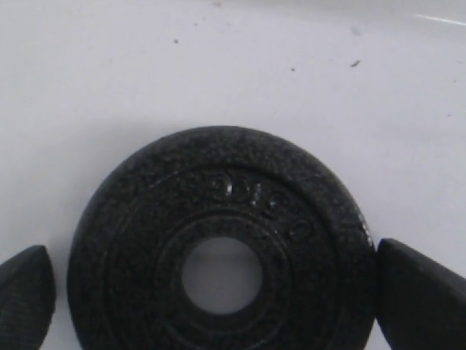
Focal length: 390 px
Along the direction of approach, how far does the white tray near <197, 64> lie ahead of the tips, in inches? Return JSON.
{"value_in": 1.0}
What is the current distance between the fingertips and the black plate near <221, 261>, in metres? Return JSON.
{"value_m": 0.006}
